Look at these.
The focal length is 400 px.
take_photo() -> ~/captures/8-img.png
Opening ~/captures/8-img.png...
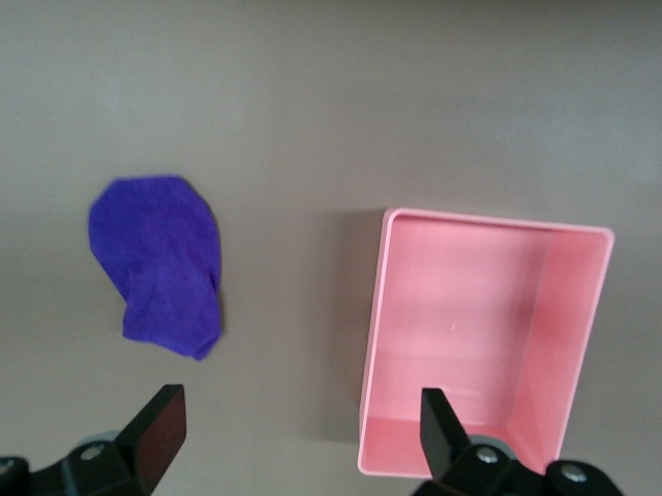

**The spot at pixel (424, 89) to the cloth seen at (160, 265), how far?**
about 392 millimeters

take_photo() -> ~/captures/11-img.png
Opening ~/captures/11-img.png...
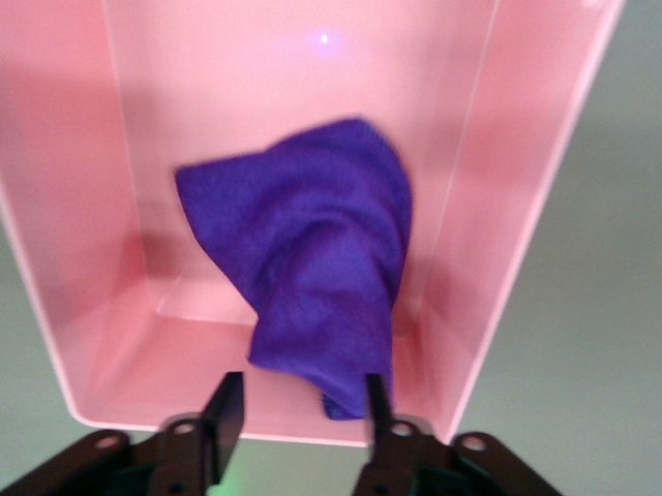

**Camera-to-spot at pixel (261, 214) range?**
about 271 millimeters

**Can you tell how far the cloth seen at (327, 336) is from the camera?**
about 263 millimeters

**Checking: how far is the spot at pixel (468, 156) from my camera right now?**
about 251 millimeters

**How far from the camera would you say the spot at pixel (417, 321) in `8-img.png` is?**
about 541 millimeters

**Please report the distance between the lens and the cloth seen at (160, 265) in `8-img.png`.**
about 505 millimeters

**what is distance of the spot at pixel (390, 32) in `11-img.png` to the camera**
about 230 millimeters

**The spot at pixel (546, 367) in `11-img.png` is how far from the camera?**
about 360 millimeters

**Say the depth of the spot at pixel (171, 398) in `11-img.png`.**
about 274 millimeters

